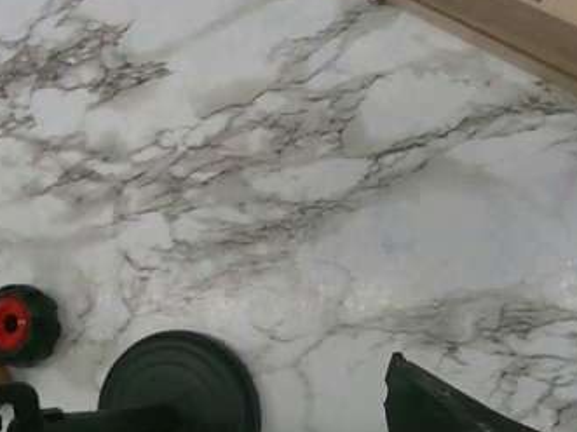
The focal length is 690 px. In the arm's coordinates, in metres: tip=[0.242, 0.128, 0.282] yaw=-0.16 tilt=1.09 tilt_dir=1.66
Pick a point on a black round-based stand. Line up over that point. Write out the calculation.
Black round-based stand: at (185, 371)
Where the gripper would land: (409, 390)
Gap right in the image: about -0.138 m
Gap up in the image: about 0.014 m
Image right, in the arm's axes = (cos(yaw), sin(yaw)) = (cos(-0.16), sin(-0.16)) = (0.987, -0.159)
Image up, in the arm's axes = (-sin(yaw), cos(yaw)) = (0.159, 0.987)
Move = gap right * image right + gap up * image up = -0.138 * (0.987, -0.159) + 0.014 * (0.159, 0.987) = (-0.134, 0.036) m
Target = tip + move = (0.242, 0.128) + (-0.134, 0.036) = (0.108, 0.164) m
Length of the move = sqrt((-0.134)^2 + 0.036^2) = 0.139 m
Lined up already (within 0.02 m)? 0.139 >= 0.02, so no
